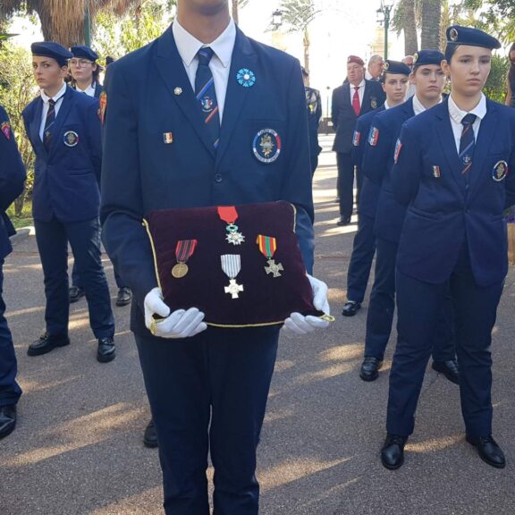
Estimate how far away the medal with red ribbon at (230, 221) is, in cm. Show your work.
Edges: (225, 206), (237, 245)
Physical size ≈ 11.6 cm
Apparent size = √((237 − 225)² + (245 − 206)²) = 41 px
Focal length ≈ 640 px
Depth = focal length × physical size ÷ apparent size = 640 × 11.6 ÷ 41 = 181.1 cm
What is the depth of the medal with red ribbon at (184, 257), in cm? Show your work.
Edges: (188, 239), (176, 278)
Physical size ≈ 11.4 cm
Apparent size = √((188 − 176)² + (278 − 239)²) = 41 px
Depth = focal length × physical size ÷ apparent size = 640 × 11.4 ÷ 41 = 178.0 cm
